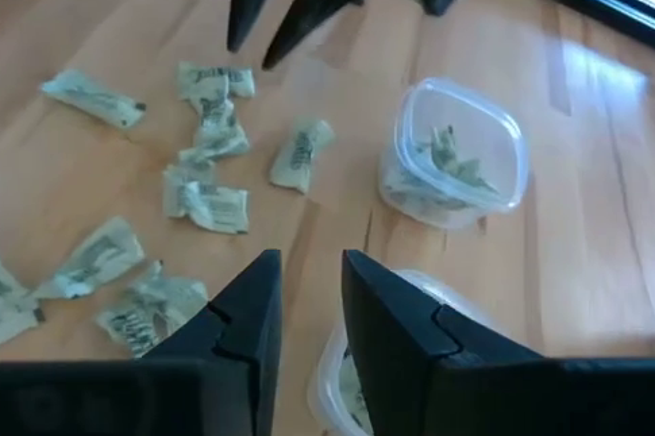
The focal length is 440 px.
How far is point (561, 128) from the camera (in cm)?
39.9
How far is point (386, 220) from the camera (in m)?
0.292
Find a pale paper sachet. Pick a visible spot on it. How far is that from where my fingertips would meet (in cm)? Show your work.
Where the fingertips would meet: pixel (323, 274), depth ≈ 10.9 cm
Pale paper sachet: pixel (73, 88), depth ≈ 26.9 cm
Ahead = object depth - fingertip depth = 26.9 - 10.9 = 16.0 cm
Right of the fingertips ≈ -13.7 cm
Down from the fingertips ≈ -8.6 cm
Distance = √(ahead² + right² + down²) = √(16.0² + (-13.7)² + (-8.6)²) = 22.8 cm
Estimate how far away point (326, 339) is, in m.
0.241
